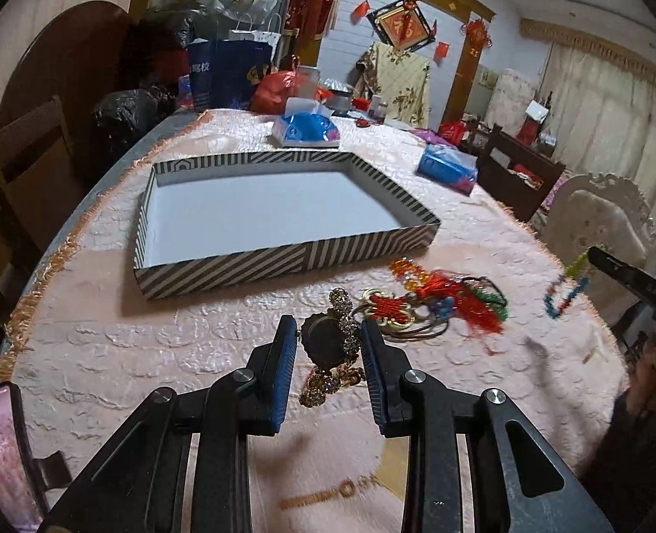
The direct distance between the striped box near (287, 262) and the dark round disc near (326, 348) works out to 13.1 cm.
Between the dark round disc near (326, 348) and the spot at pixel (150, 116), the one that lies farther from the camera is the spot at pixel (150, 116).
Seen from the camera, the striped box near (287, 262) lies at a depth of 23.6 cm.
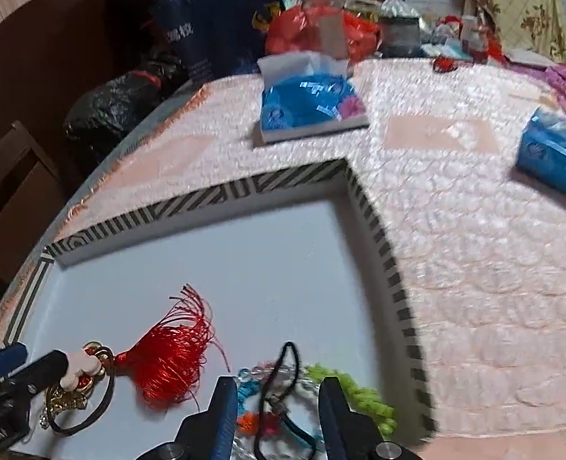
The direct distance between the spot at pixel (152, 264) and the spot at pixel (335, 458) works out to 25.1 cm.
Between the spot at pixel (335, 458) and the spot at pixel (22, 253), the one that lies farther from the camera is the spot at pixel (22, 253).
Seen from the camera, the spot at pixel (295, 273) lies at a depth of 24.1 cm.
